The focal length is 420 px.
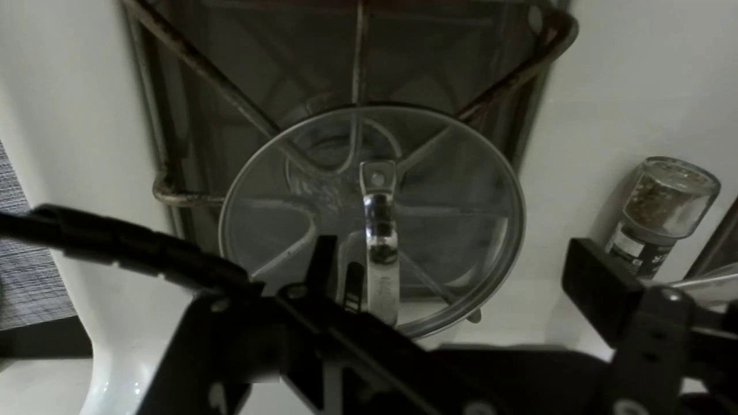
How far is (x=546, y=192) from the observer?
27.8cm

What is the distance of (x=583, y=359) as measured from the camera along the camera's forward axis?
9.3cm

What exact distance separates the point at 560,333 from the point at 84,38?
1.271 ft

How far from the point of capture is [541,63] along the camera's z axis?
19.7 cm

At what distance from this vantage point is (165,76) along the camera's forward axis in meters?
0.226

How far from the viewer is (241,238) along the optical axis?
0.237 metres

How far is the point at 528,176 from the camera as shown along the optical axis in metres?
0.270

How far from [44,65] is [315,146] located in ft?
0.454

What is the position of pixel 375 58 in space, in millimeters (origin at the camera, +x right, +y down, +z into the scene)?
(2, -83, 232)

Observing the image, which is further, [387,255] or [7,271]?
[7,271]

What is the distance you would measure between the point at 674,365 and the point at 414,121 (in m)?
0.152

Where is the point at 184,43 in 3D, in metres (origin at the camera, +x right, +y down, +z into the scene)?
(-0.080, -0.071, 0.182)

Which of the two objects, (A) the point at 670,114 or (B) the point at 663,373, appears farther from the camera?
(A) the point at 670,114

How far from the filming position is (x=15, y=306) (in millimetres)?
504

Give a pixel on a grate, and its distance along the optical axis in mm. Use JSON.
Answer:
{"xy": [207, 70], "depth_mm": 186}

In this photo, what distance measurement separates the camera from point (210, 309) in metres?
0.104

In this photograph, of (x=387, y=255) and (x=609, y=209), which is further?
(x=609, y=209)
